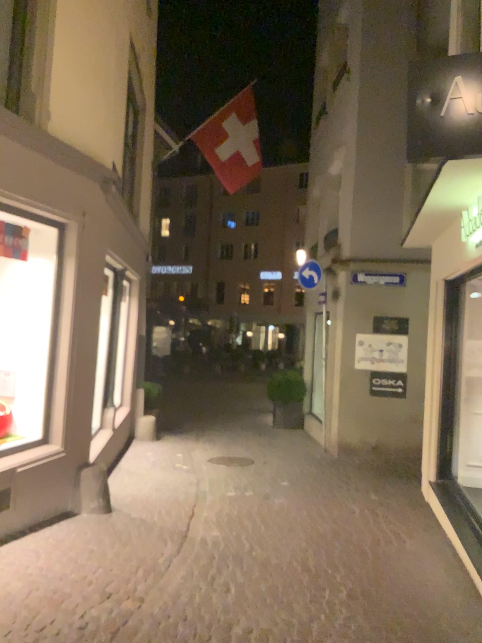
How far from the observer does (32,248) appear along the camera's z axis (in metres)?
4.62

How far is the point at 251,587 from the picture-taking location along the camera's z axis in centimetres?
376

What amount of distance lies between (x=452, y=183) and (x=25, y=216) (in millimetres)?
3270

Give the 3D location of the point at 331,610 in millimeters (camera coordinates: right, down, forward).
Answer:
(582, 1885, 3457)

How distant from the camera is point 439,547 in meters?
4.61

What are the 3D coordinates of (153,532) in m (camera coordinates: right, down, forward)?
(-0.77, 1.92, 4.78)

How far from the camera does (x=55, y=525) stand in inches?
185

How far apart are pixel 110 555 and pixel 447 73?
3952 millimetres

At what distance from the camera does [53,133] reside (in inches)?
181

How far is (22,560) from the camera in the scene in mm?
3920

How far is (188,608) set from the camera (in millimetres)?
3449

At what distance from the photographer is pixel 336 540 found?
4730mm

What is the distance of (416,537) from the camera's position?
4828 millimetres

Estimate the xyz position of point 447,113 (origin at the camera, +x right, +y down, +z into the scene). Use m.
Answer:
(0.73, -0.71, 1.91)
